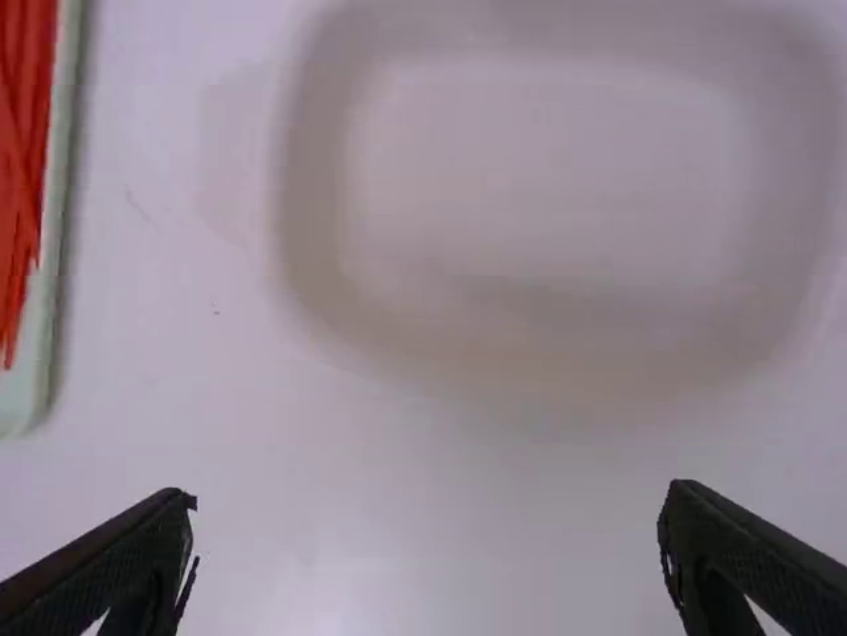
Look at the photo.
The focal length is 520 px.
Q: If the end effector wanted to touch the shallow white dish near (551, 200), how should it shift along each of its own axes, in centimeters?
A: Right: 4.9 cm / up: 2.7 cm / forward: 13.7 cm.
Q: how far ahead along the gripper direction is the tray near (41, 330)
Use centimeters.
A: 15.0 cm.
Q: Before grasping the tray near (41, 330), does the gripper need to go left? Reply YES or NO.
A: YES.
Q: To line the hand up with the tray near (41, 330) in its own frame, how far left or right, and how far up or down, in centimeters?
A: Left: 18.6 cm / down: 3.8 cm.
